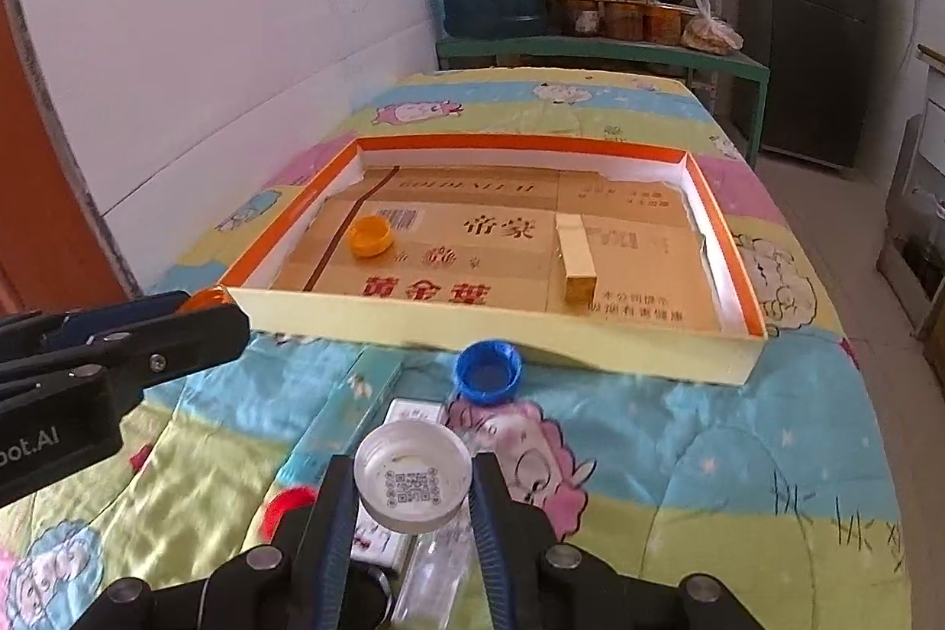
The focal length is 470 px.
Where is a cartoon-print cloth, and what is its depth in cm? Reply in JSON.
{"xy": [762, 486], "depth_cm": 15.8}
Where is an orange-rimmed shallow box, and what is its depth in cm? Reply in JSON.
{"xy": [299, 279], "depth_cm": 30.4}
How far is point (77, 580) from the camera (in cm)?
16.7
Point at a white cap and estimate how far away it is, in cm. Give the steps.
Location: (410, 466)
Opposite edges: (412, 420), (412, 533)
Span in pixels = 533 - 420 = 113 px
Actual span ~ 3.0 cm
Distance from the camera = focal length * actual span / span in pixels = 470 * 3.0 / 113 = 12.5 cm
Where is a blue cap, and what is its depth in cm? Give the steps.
Location: (490, 366)
Opposite edges: (454, 372), (521, 372)
Span in pixels = 521 - 454 = 67 px
Actual span ~ 3.1 cm
Distance from the camera = focal length * actual span / span in pixels = 470 * 3.1 / 67 = 21.7 cm
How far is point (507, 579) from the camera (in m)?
0.073
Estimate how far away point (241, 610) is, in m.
0.062
